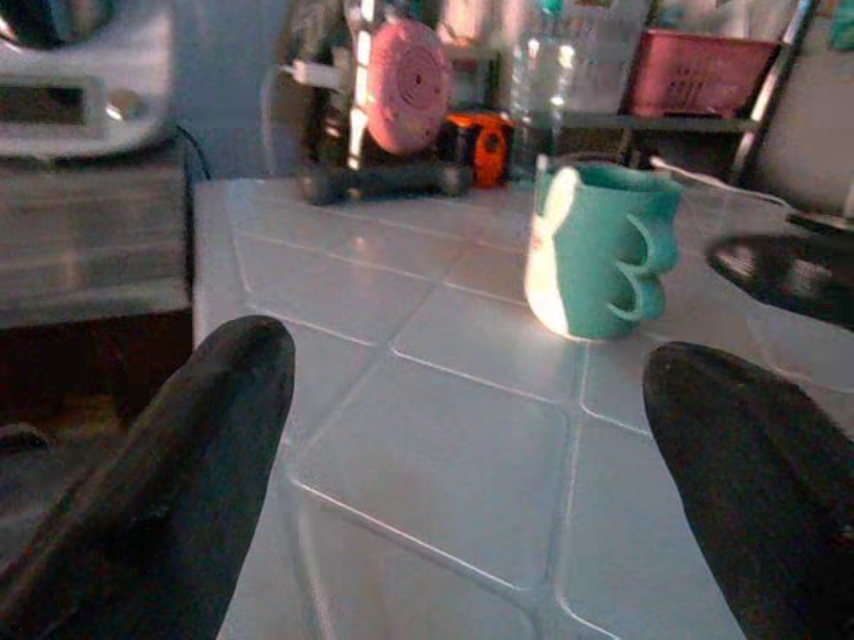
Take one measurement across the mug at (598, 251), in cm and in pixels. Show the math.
True size ≈ 8.4 cm
Endpoints: (529, 243), (675, 260)
Size in the image = √((675 − 529)² + (260 − 243)²) = 147 px
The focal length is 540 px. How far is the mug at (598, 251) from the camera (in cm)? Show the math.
Distance = focal length × true size / size in the image = 540 × 8.4 / 147 = 30.9 cm
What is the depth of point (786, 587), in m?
0.06
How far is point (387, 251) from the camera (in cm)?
46.2
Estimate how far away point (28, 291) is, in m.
0.35
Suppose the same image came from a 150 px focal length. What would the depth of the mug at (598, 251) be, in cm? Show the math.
Distance = focal length × true size / size in the image = 150 × 8.4 / 147 = 8.6 cm
